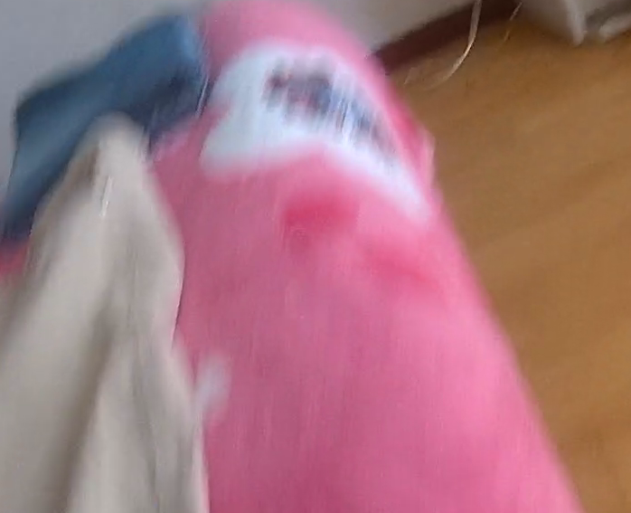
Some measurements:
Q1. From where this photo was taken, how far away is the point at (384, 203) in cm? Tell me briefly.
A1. In camera coordinates, the point at (384, 203) has a depth of 41.4 cm.

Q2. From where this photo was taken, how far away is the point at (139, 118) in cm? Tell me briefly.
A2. In camera coordinates, the point at (139, 118) has a depth of 55.7 cm.

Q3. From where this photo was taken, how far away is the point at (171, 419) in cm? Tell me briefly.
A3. In camera coordinates, the point at (171, 419) has a depth of 29.9 cm.

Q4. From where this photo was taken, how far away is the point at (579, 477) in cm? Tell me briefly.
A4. In camera coordinates, the point at (579, 477) has a depth of 70.3 cm.

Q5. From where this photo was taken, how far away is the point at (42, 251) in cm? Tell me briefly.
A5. In camera coordinates, the point at (42, 251) has a depth of 44.8 cm.

